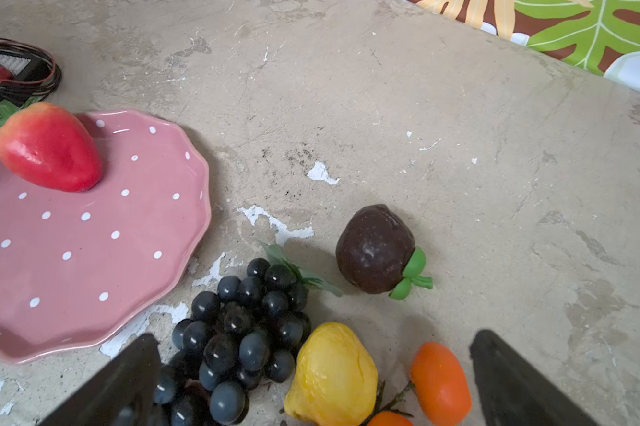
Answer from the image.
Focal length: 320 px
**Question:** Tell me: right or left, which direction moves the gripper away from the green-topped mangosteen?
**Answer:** left

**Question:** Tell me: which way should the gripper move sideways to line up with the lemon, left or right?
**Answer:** right

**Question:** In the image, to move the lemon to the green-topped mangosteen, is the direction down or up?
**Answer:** up

